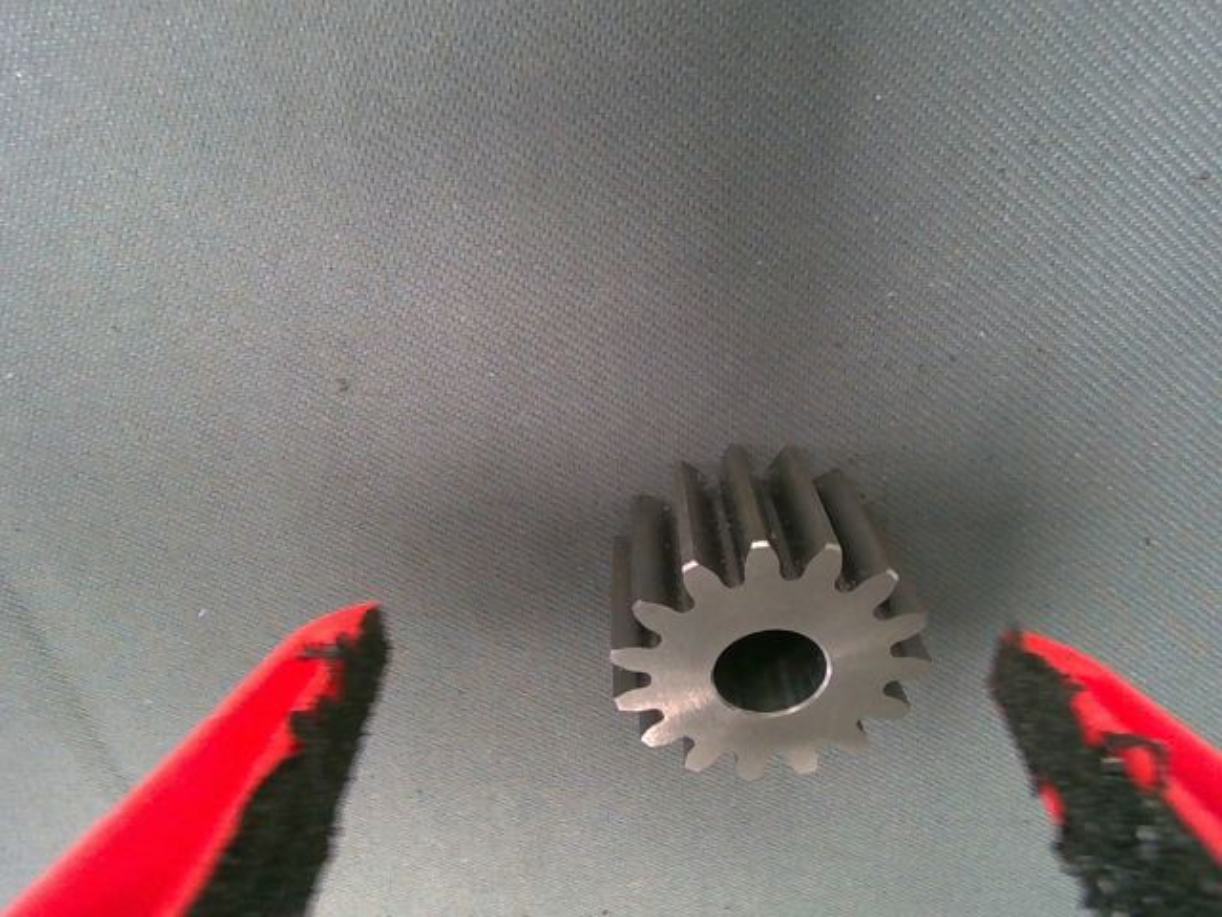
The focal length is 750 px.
> Find the true width of the gear.
A: 24mm
B: 41mm
C: 14mm
D: 8mm
B
